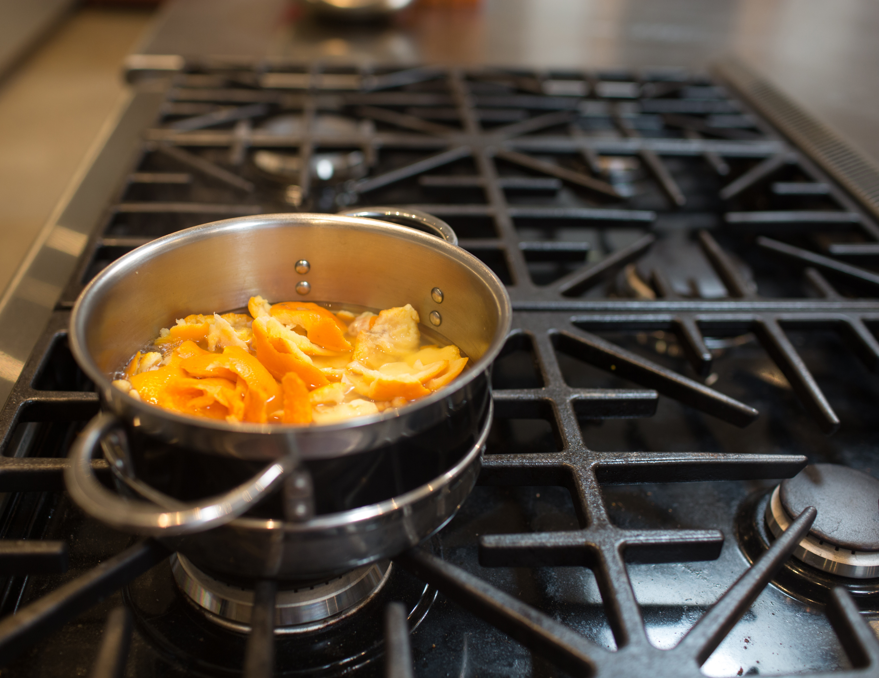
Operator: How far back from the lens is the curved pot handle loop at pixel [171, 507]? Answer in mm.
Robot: 397 millimeters
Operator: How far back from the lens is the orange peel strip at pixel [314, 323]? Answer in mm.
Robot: 539 millimeters
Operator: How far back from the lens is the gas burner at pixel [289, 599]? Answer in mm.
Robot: 460 millimeters
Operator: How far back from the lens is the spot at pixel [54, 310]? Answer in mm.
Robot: 609 millimeters
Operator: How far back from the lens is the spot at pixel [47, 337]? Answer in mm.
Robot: 580 millimeters
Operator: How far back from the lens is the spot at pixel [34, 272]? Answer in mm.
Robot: 643 millimeters
